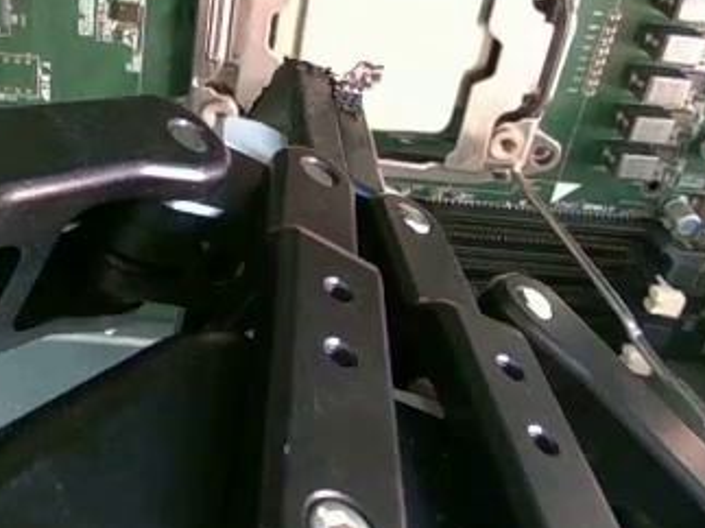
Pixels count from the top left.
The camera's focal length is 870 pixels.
### Say whether pixel <230, 101> is located less than 8 centimetres from the camera that shot this.
A) No
B) Yes
A) No

### Say whether pixel <70, 219> is located less than 4 centimetres from the camera that shot this.
A) Yes
B) No
B) No

### Say whether pixel <138, 29> is located less than 30 centimetres from the camera that shot this.
A) Yes
B) No
A) Yes

### Say whether pixel <383, 358> is located less than 20 centimetres from the camera that shot this.
A) Yes
B) No
A) Yes

### Say whether pixel <160, 247> is located less than 4 centimetres from the camera that shot this.
A) Yes
B) No
B) No

### Say whether pixel <70, 121> is located less than 20 centimetres from the camera that shot this.
A) Yes
B) No
A) Yes

